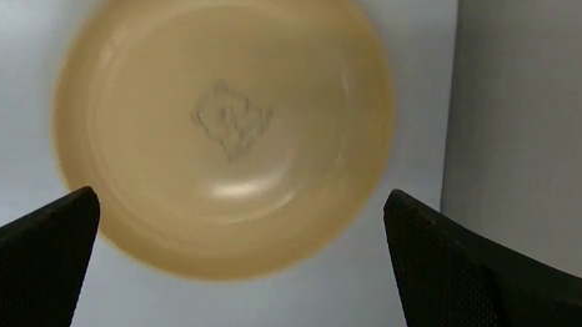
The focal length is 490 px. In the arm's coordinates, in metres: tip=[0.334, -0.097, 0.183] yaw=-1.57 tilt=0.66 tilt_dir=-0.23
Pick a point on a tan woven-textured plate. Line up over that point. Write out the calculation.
Tan woven-textured plate: pixel (225, 95)
Spot straight below the gripper: (207, 107)
Offset right in the picture: about 0.011 m
Offset up in the picture: about 0.007 m
Picture right, in the arm's axes = (cos(yaw), sin(yaw)) = (cos(-1.57), sin(-1.57)) = (0.001, -1.000)
Picture up, in the arm's axes = (-sin(yaw), cos(yaw)) = (1.000, 0.001)
Move = offset right * picture right + offset up * picture up = 0.011 * (0.001, -1.000) + 0.007 * (1.000, 0.001) = (0.007, -0.011) m
Goal = tip + move = (0.334, -0.097) + (0.007, -0.011) = (0.341, -0.108) m
Length of the move = sqrt(0.007^2 + (-0.011)^2) = 0.013 m
Lined up already (within 0.02 m)? 0.013 < 0.02, so yes
